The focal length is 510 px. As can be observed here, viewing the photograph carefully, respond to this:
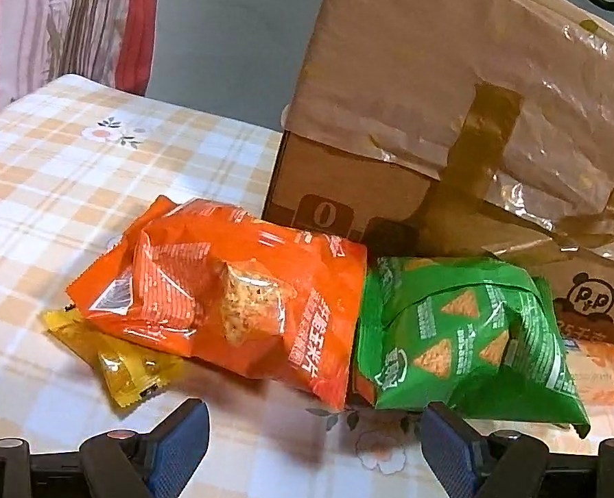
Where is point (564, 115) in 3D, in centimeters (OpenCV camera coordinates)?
(14.9, -8.0, 26.5)

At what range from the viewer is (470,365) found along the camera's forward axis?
0.231 m

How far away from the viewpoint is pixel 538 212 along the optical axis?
0.294m

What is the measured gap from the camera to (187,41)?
1134 millimetres

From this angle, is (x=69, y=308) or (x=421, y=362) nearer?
(x=421, y=362)

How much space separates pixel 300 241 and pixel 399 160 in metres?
0.083

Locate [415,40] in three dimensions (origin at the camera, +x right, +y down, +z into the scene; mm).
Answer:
(58, -115, 260)

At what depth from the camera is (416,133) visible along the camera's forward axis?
0.288m

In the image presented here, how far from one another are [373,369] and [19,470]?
18.9 cm

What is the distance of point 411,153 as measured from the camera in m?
0.295

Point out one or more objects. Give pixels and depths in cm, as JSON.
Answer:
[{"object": "yellow packet", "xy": [124, 366], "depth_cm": 22.2}, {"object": "taped cardboard box", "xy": [496, 127], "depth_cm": 27.7}]

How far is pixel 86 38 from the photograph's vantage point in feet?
1.983

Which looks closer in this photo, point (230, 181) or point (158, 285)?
point (158, 285)

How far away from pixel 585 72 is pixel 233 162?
11.95 inches

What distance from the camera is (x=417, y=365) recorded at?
0.225m

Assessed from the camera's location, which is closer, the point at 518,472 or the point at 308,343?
the point at 518,472

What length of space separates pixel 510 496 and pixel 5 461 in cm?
9.2

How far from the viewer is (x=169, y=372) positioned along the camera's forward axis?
0.777ft
